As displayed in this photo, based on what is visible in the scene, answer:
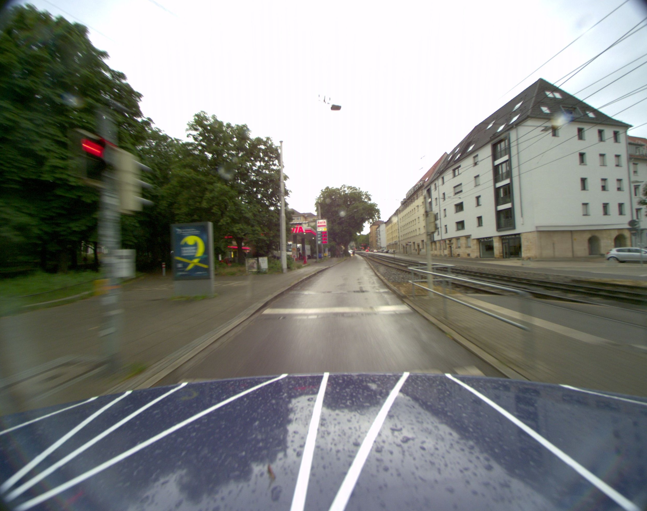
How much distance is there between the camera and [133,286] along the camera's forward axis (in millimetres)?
12778

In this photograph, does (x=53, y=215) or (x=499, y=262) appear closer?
(x=53, y=215)

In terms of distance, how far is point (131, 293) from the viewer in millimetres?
10414

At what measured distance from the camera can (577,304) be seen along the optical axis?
7237 millimetres

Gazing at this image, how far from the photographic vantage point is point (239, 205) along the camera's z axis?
1726 cm

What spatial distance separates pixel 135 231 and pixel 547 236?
1674 inches

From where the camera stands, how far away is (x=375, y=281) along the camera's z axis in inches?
517

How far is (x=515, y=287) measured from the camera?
10451mm

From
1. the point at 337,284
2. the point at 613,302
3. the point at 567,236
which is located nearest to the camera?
the point at 613,302

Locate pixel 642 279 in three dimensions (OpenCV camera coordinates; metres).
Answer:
(17.62, 1.32, 12.84)

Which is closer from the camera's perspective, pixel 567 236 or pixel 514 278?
pixel 514 278

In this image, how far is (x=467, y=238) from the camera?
38383 millimetres

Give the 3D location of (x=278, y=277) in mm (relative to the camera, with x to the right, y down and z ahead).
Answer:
(-2821, 1407, 14903)

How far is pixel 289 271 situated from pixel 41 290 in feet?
42.9

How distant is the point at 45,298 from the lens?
785 cm

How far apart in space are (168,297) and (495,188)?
38.5 meters

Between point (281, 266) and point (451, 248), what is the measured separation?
1465 inches

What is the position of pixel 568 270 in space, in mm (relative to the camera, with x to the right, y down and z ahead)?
(19178, 1205, 18240)

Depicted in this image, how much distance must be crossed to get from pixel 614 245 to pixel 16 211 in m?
58.0

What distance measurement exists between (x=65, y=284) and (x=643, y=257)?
39.3m

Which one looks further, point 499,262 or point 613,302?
point 499,262

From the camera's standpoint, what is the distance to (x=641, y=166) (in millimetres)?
30700

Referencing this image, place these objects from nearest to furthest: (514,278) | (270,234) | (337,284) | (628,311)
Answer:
(628,311)
(337,284)
(514,278)
(270,234)
